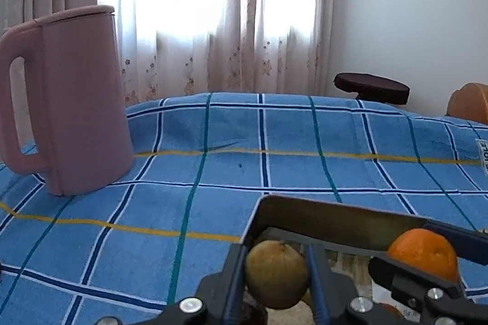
As seen in the photo, which lies farther from the camera: the yellow-green fruit at column 277, row 274 or the pink kettle? the pink kettle
What width must the gripper clear to close on the yellow-green fruit at column 277, row 274 (centimeters)? Round it. Don't use digits. three centimetres
distance from camera to the blue checked cloth (centimeters)? Round it. Don't use digits. twenty-one centimetres
